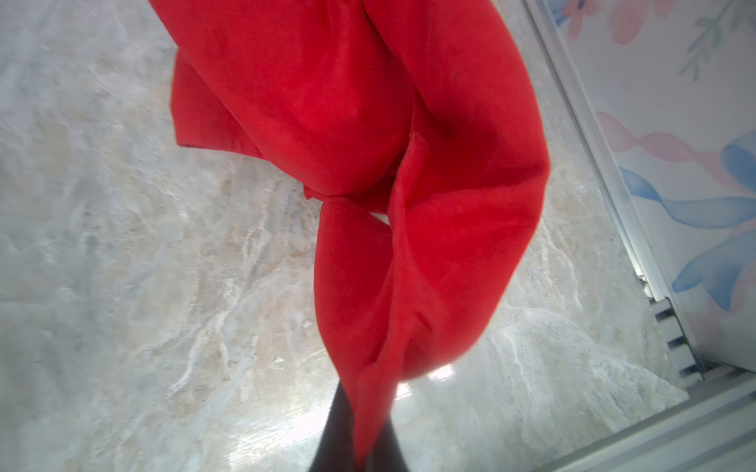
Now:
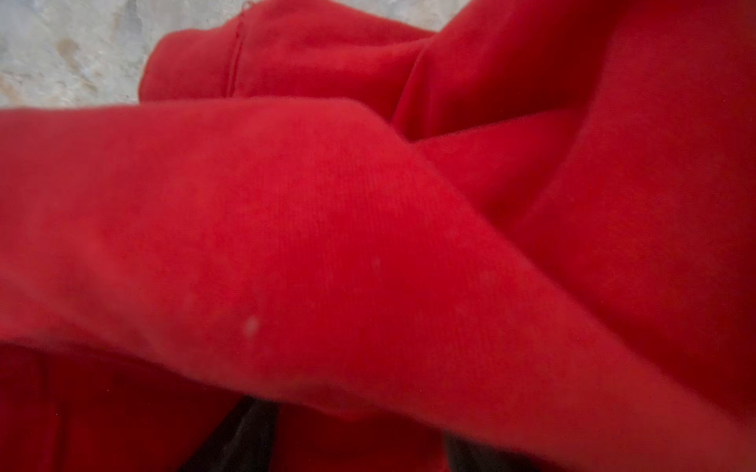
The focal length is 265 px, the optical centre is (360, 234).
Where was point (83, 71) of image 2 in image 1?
out of view
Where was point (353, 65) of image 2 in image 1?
out of view
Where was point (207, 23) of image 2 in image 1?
out of view
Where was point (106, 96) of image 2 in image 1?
out of view
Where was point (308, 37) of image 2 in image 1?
out of view
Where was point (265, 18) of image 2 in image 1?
out of view
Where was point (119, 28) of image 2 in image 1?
out of view
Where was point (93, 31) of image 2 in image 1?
out of view
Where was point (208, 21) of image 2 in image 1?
out of view
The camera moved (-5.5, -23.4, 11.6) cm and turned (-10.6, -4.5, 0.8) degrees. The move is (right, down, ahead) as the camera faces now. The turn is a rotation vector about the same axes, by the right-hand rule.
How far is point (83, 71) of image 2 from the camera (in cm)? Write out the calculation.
Match in image 1: out of view, so can't triangulate
Depth ≈ 14.0 cm
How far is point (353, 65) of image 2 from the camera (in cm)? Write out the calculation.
Match in image 1: out of view, so can't triangulate
Depth ≈ 8.2 cm
